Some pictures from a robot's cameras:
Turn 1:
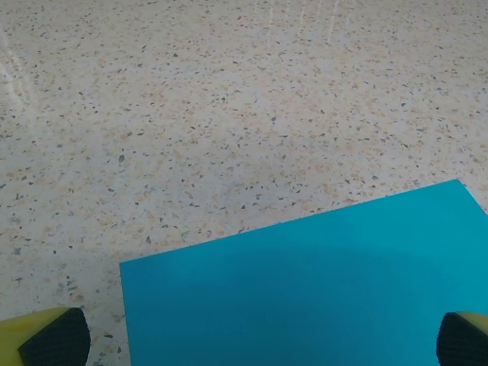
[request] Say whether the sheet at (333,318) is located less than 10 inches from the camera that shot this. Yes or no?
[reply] Yes
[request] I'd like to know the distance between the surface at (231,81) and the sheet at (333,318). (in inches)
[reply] 6.9 inches
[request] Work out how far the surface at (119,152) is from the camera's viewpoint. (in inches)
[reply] 8.5 inches
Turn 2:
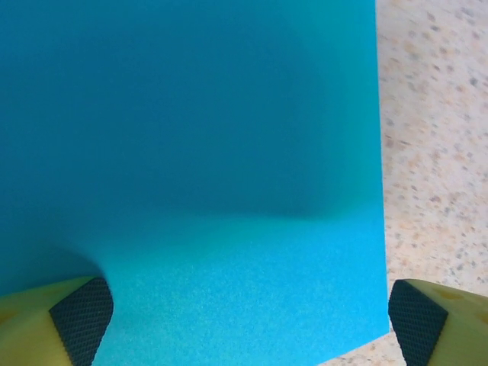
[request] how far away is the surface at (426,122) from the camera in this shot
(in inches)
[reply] 4.7 inches
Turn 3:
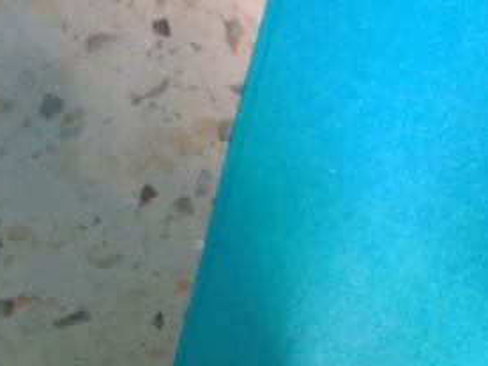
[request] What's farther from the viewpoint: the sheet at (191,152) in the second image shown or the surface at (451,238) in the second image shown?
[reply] The surface at (451,238) in the second image shown
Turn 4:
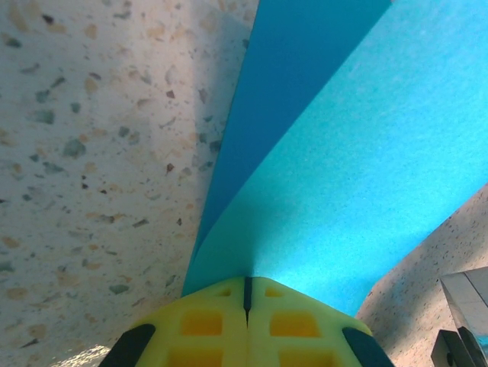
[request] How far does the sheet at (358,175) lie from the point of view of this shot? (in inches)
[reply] 3.6 inches
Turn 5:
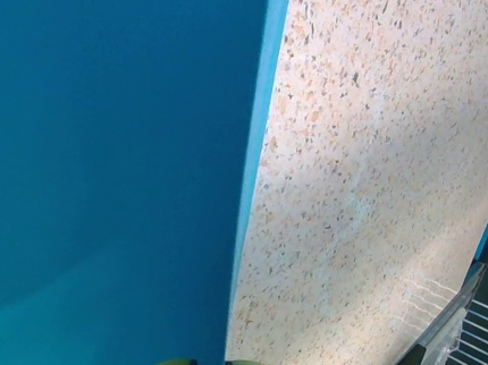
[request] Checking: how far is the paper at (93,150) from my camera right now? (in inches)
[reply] 3.9 inches
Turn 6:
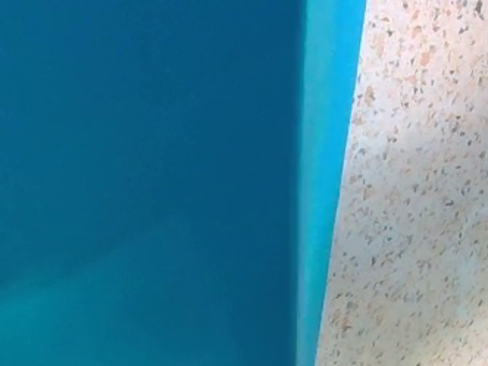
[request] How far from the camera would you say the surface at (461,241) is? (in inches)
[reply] 8.5 inches
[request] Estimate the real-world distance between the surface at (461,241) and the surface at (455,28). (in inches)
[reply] 3.5 inches
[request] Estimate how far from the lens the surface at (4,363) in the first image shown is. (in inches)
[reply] 2.6 inches
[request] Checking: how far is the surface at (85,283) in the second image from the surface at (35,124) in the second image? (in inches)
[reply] 1.8 inches
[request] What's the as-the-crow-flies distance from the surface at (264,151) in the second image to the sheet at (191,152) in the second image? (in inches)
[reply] 1.0 inches
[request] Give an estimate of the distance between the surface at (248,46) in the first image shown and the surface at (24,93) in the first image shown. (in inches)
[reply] 6.4 inches
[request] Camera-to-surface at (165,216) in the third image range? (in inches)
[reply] 2.7 inches
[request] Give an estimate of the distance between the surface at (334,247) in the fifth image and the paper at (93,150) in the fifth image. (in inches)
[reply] 6.0 inches
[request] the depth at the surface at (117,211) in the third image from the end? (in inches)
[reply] 2.5 inches
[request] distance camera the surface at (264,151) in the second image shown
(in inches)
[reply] 3.9 inches
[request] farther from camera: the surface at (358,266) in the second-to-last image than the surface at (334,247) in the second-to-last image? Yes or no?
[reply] Yes
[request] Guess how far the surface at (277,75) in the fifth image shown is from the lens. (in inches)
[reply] 5.6 inches
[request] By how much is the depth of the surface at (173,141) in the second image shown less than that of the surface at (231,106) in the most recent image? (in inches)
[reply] 0.9 inches
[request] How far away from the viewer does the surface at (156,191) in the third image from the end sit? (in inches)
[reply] 2.6 inches
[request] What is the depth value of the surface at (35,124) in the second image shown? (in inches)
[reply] 3.1 inches
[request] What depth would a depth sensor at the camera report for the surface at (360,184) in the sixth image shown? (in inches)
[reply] 6.3 inches
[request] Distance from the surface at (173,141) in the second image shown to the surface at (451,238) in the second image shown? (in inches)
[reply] 5.4 inches
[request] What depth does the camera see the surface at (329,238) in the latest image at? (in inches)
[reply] 6.2 inches
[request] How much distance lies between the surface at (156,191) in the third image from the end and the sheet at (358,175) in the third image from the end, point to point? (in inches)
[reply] 2.4 inches
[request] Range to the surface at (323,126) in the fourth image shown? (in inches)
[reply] 2.9 inches
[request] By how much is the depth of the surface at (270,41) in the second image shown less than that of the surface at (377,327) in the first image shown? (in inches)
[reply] 2.5 inches
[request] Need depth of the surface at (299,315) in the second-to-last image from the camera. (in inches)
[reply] 8.7 inches
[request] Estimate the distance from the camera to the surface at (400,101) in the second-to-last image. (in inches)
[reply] 8.7 inches
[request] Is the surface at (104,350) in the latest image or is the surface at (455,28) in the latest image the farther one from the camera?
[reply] The surface at (455,28) in the latest image
